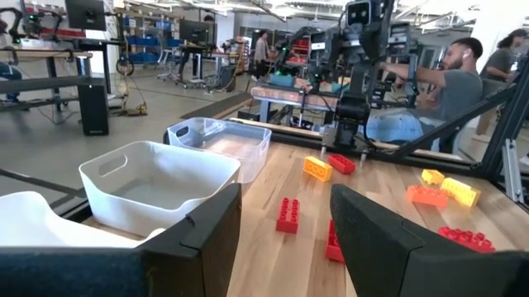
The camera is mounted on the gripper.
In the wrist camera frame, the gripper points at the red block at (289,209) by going down.
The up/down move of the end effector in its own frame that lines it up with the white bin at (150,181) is 0.157 m down.
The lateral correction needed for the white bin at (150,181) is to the left.
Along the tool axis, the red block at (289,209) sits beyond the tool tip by 0.269 m.
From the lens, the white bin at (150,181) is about 0.475 m away.
